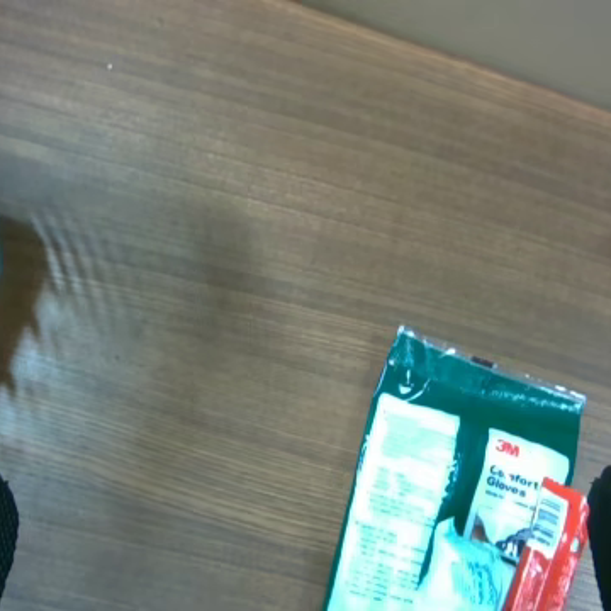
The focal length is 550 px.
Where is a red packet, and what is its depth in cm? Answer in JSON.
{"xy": [549, 557], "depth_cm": 32.8}
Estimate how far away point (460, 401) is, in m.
0.350
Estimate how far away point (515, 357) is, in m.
0.376
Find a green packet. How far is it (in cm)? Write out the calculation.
Pixel: (474, 426)
Edge pixels: (357, 466), (533, 511)
Apparent size = √((533 - 357)² + (511 - 466)²) = 182 px
True size ≈ 11.1 cm
Distance from the camera = focal length × true size / apparent size = 550 × 11.1 / 182 = 33.5 cm
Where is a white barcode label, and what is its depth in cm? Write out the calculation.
Pixel: (549, 523)
Edge pixels: (542, 550), (555, 496)
Apparent size = √((555 - 542)² + (550 - 496)²) = 56 px
True size ≈ 3.3 cm
Distance from the camera = focal length × true size / apparent size = 550 × 3.3 / 56 = 32.4 cm
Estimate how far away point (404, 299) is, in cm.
37.7
